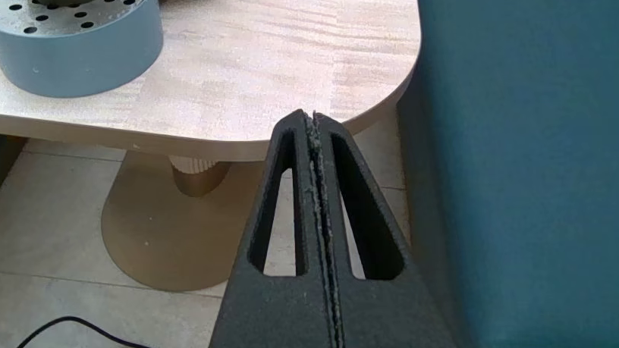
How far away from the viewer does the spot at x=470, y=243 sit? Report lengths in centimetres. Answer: 65.9 centimetres
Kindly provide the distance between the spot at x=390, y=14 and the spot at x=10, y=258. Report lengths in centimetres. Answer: 97.2 centimetres
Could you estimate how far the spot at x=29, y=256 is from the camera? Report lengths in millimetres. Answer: 1004 millimetres
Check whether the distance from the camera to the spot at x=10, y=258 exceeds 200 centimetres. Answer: no
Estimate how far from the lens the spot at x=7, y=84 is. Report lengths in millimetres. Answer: 317 millimetres
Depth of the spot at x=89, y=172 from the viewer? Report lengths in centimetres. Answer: 115.2 centimetres
